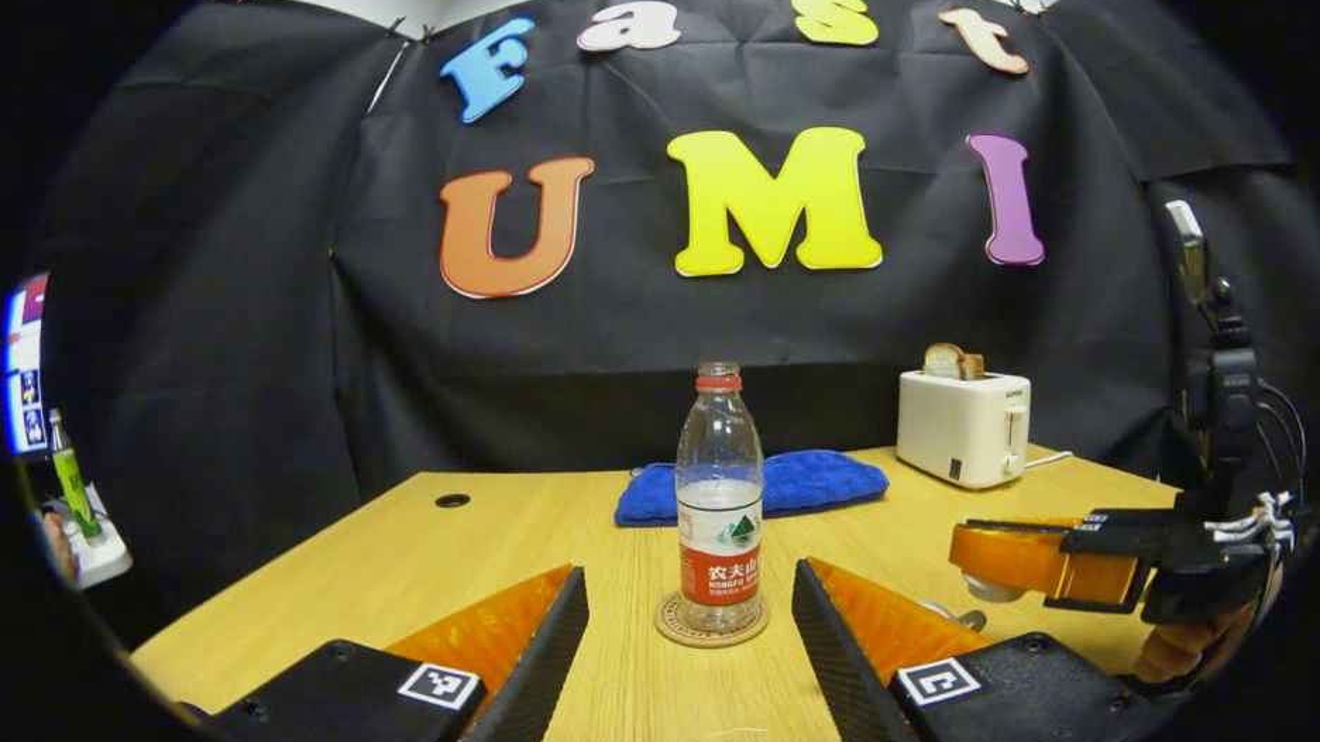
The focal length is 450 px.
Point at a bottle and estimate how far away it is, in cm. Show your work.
Position in the image: (721, 449)
Edges: (677, 497), (762, 497)
Span in the image = 762 - 677 = 85 px
Physical span ≈ 5.4 cm
Depth = focal length * physical span / span in the image = 450 * 5.4 / 85 = 28.6 cm
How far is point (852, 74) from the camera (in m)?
0.654
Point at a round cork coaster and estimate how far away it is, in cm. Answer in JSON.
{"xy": [703, 639], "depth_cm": 26.8}
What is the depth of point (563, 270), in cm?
67.6
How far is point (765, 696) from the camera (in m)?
0.208
